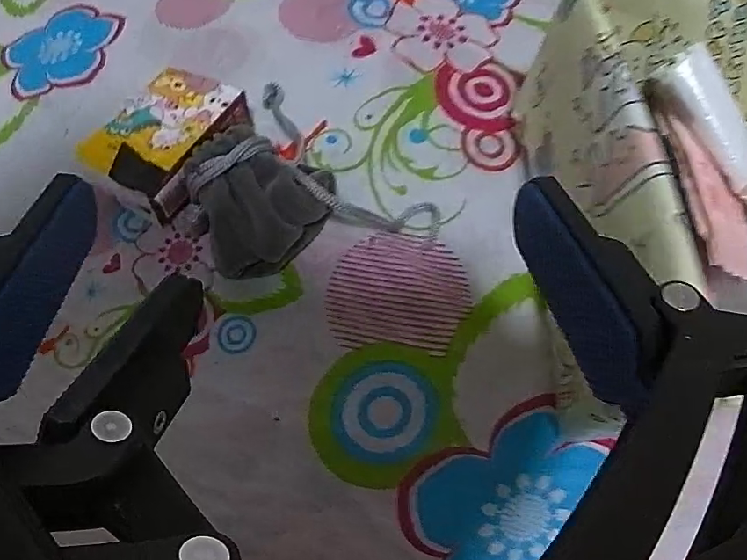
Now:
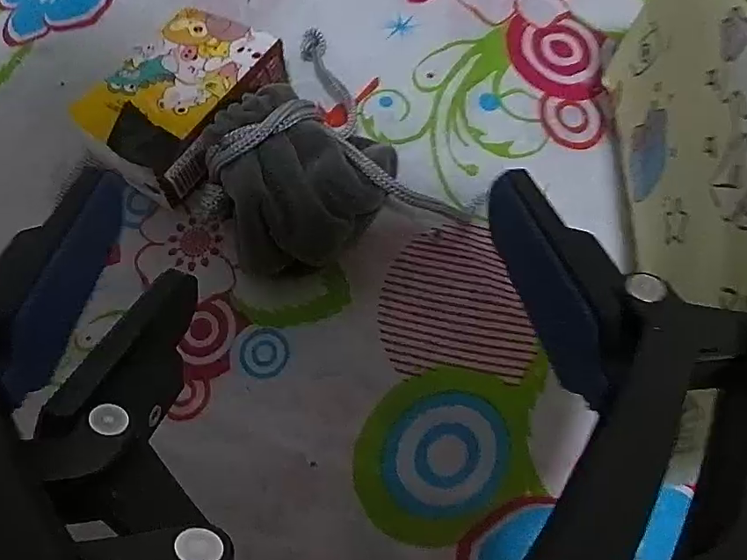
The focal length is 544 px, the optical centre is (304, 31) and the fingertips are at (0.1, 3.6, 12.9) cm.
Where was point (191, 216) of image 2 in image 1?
[176, 232]
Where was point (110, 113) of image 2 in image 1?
[110, 152]
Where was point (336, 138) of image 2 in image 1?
[289, 166]
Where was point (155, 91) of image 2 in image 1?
[146, 134]
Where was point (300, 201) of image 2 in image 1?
[260, 213]
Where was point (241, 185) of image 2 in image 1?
[214, 203]
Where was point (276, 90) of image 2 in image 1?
[240, 130]
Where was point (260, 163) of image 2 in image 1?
[228, 185]
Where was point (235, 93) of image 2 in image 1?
[209, 133]
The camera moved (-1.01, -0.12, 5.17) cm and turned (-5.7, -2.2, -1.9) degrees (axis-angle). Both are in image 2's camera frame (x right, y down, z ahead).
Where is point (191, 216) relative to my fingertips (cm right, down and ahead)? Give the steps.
Match in image 1: (176, 232)
Lens distortion: too large to triangulate
Depth by eye ≈ 17.9 cm
Right of the camera ≈ -4.0 cm
Down from the camera ≈ 6.5 cm
From the fingertips = (right, down, depth) - fingertips = (-4.0, 6.5, 17.9) - (0.1, 3.6, 12.9) = (-4.1, 2.9, 5.0) cm
Would closing now pinch that exact spot? no
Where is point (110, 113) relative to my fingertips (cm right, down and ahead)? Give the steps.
Match in image 1: (110, 152)
Lens distortion: too large to triangulate
Depth by eye ≈ 18.1 cm
Right of the camera ≈ -6.8 cm
Down from the camera ≈ 2.9 cm
From the fingertips = (right, down, depth) - fingertips = (-6.8, 2.9, 18.1) - (0.1, 3.6, 12.9) = (-6.9, -0.7, 5.2) cm
Would closing now pinch that exact spot? no
